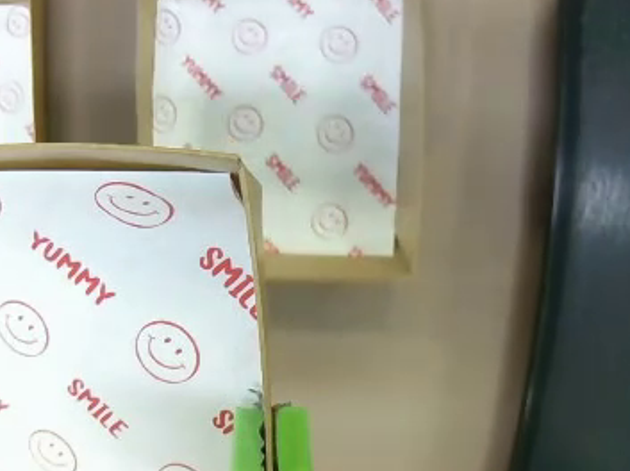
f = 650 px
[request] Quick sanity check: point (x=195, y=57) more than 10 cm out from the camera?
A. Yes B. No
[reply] A.
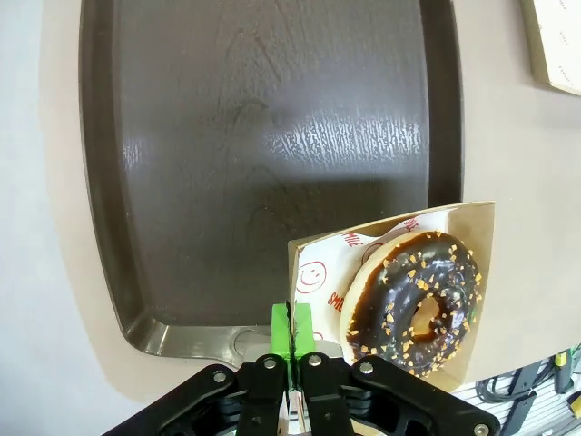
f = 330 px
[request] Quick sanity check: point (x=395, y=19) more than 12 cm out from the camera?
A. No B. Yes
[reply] B.
